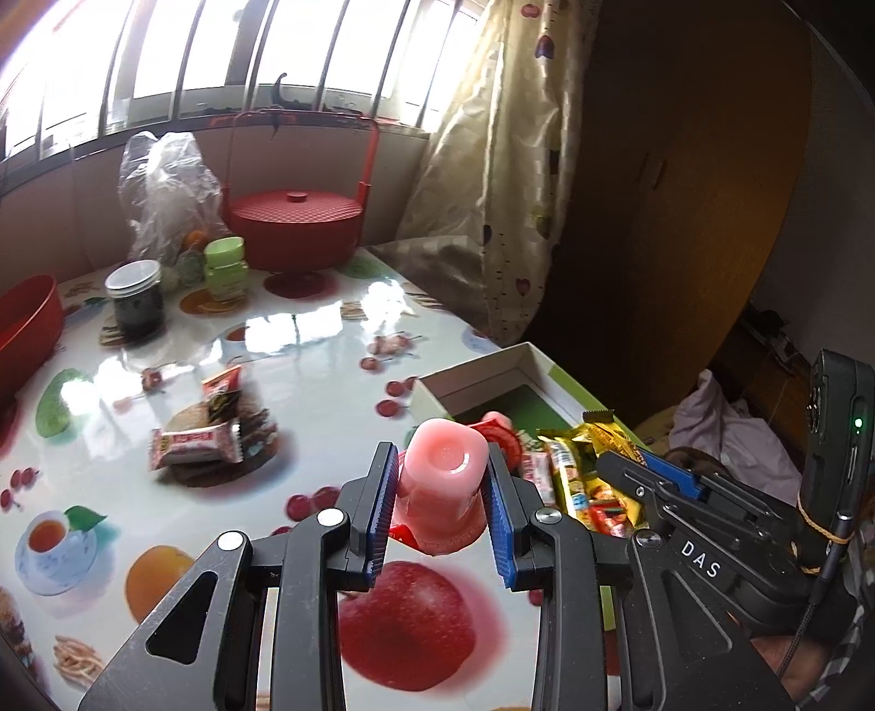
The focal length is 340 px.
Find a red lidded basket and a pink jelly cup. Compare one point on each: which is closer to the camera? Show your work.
Red lidded basket: at (296, 225), depth ≈ 38.2 cm
Pink jelly cup: at (444, 482), depth ≈ 9.4 cm
Comparison: 9.4 < 38.2
Answer: pink jelly cup
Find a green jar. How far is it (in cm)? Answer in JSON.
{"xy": [226, 268], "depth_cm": 31.8}
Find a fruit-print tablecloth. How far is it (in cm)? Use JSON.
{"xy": [307, 350], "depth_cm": 30.9}
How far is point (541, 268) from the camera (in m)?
0.708
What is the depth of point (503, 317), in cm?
71.5
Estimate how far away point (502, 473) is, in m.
0.095
